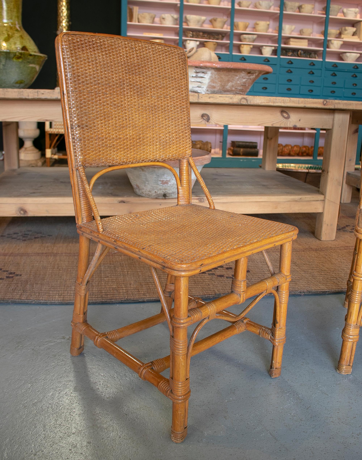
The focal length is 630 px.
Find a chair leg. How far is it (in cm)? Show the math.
Position in the image: (179, 362)
Edges: (179, 442), (180, 278)
Span in the image = √((180 − 179)² + (442 − 278)²) = 164 px
Real span ≈ 42.6 cm
Distance = focal length × real span / span in the image = 630 × 42.6 / 164 = 163.6 cm
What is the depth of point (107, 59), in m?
1.821
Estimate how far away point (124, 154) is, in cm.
188.1
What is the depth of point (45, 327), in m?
2.115
